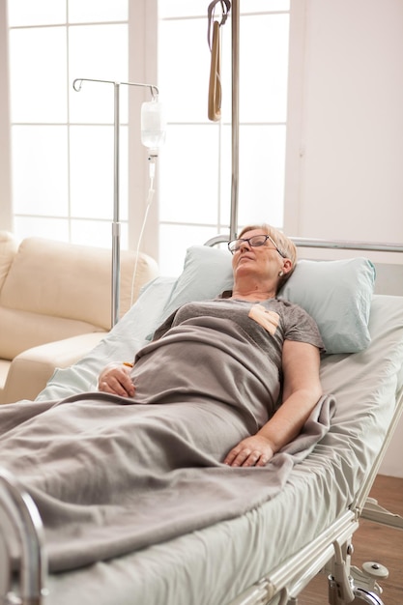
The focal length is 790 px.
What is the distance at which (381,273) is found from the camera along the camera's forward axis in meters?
2.62

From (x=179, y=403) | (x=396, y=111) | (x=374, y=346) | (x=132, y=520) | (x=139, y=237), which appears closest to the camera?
(x=132, y=520)

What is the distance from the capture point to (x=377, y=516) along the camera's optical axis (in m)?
2.14

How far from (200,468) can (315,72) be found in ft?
6.47

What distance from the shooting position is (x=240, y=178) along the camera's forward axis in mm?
3291

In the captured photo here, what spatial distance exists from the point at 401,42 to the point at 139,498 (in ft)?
7.05

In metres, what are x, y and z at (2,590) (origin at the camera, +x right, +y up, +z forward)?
(-0.25, -0.37, 1.01)

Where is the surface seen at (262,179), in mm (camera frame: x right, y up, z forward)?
(252, 509, 3262)

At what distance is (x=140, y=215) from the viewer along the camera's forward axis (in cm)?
350

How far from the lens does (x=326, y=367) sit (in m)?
2.08

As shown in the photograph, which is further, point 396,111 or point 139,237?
point 139,237

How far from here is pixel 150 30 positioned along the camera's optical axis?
11.0ft

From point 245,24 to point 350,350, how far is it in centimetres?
168

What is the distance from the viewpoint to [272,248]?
2182mm

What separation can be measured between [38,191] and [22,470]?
8.80 feet

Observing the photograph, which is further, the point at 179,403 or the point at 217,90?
the point at 217,90

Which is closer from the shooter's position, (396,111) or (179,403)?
(179,403)

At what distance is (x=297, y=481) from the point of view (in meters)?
1.55

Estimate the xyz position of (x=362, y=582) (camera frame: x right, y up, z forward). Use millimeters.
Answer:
(423, -733, 2066)

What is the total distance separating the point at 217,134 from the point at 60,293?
937 millimetres

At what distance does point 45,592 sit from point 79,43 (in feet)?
10.2

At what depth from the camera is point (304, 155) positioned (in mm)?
3102

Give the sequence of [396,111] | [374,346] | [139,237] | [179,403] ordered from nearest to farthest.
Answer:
[179,403]
[374,346]
[396,111]
[139,237]
